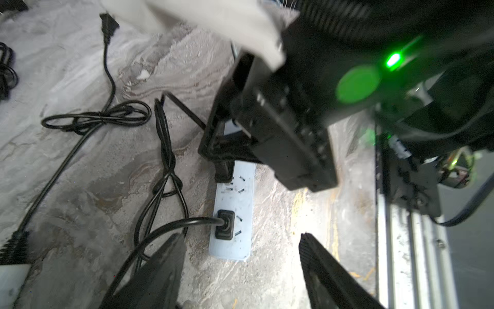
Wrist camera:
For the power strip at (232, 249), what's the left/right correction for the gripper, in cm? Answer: Roughly 1.1 cm to the left.
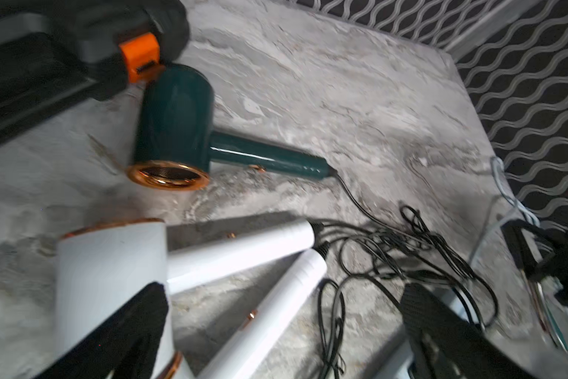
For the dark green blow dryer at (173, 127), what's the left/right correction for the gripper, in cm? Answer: Roughly 10.4 cm to the left.
